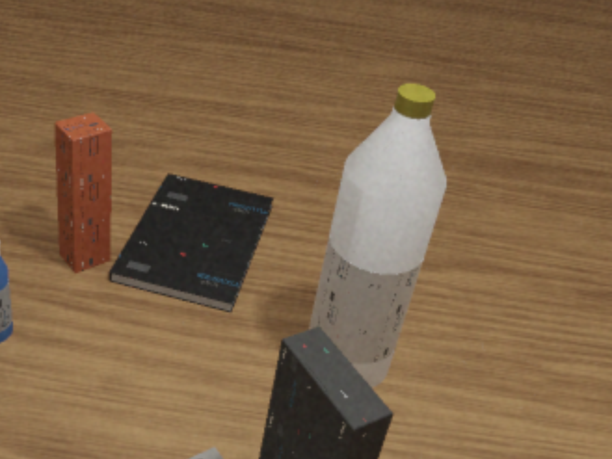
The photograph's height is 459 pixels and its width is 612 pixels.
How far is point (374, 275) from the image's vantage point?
0.744 m

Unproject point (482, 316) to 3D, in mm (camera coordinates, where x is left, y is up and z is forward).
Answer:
(-195, -97, 955)

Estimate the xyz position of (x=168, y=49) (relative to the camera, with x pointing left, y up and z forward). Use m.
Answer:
(0.228, 0.299, 1.360)

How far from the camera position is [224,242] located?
0.965 meters

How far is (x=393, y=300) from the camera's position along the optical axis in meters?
0.767

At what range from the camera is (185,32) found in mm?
1418

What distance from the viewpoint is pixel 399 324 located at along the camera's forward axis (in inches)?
31.53

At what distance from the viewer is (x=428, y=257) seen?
102.5cm

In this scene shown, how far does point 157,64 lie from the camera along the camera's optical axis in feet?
4.311

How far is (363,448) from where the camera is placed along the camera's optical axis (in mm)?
591

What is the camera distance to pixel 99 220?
2.890ft

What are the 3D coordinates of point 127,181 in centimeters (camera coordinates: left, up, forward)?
(23.0, 6.2, 105.4)
